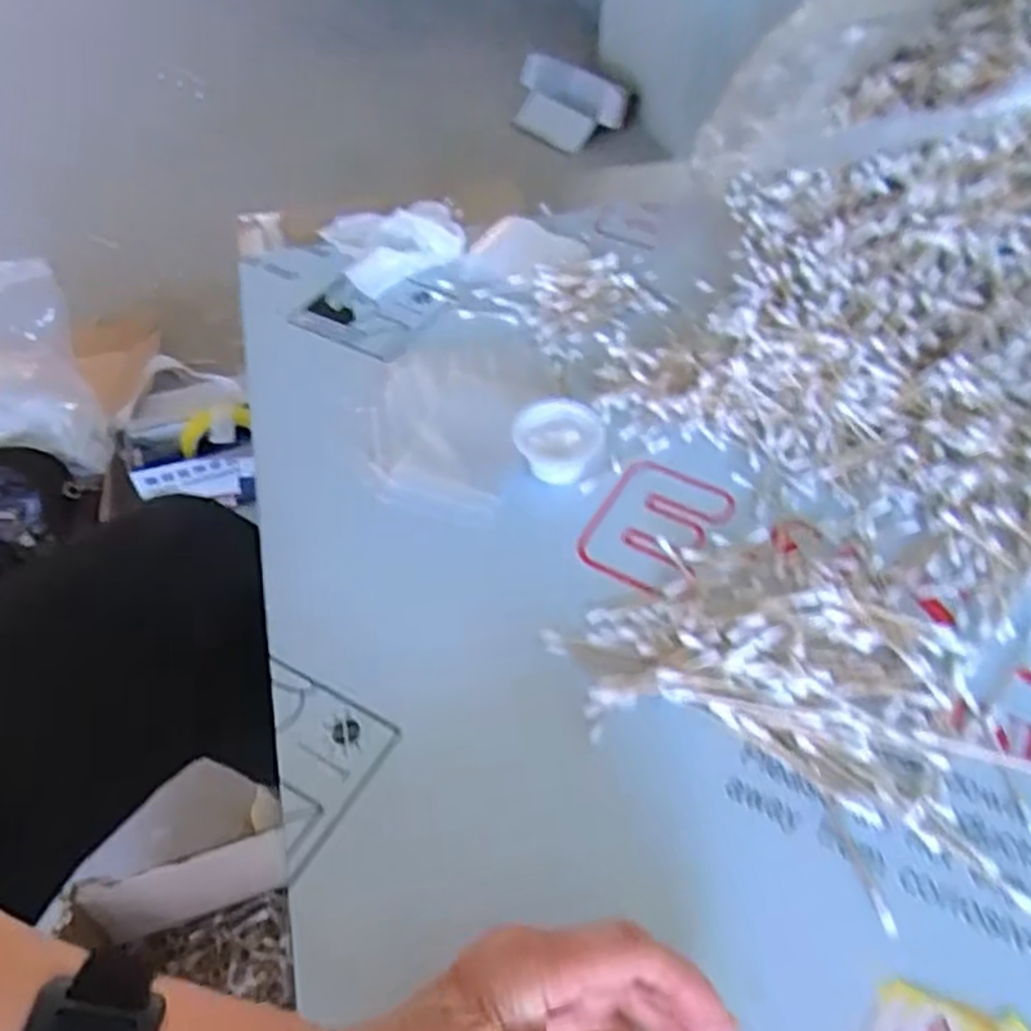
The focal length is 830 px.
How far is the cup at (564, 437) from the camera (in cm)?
51.3
